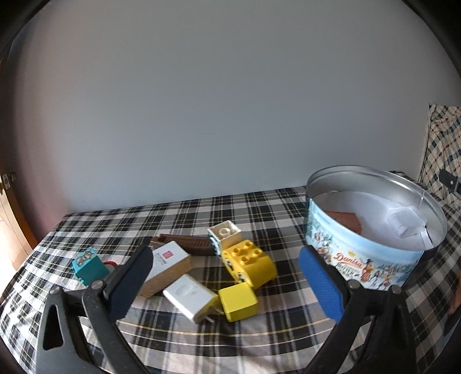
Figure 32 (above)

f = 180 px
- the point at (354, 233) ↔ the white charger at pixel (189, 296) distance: 0.170 m
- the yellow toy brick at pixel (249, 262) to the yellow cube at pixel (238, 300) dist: 0.040 m
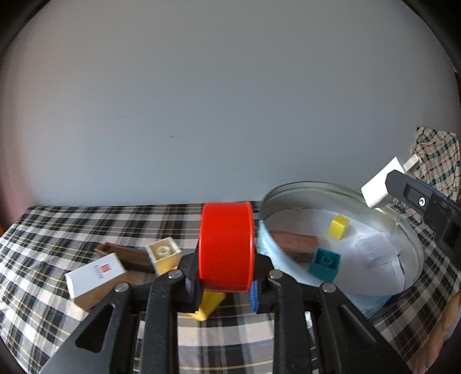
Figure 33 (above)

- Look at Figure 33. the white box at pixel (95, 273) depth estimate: 0.147 m
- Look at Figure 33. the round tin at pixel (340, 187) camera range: 0.291 m
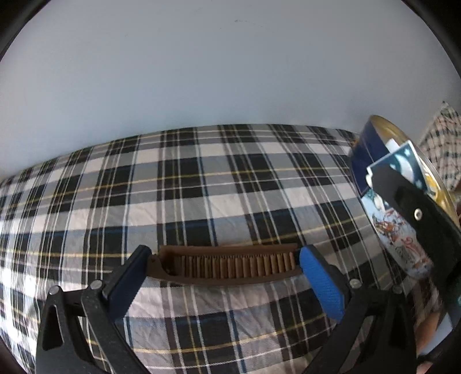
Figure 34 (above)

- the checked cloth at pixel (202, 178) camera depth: 0.165 m
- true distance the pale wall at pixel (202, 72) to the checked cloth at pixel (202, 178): 0.126 m
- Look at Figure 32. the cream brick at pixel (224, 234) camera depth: 0.209 m
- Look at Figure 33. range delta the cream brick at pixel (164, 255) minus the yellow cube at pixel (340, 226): -0.061 m
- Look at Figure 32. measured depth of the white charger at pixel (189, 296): 0.153 m
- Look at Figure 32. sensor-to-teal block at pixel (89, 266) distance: 0.158 m
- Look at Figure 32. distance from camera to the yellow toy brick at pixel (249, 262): 0.163 m
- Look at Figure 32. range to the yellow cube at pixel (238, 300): 0.140 m
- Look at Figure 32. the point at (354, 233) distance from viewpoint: 0.131 m
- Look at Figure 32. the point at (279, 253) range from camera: 0.218 m
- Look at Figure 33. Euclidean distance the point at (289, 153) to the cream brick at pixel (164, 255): 0.293 m
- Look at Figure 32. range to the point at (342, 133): 0.323 m
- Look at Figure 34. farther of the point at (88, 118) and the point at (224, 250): the point at (88, 118)
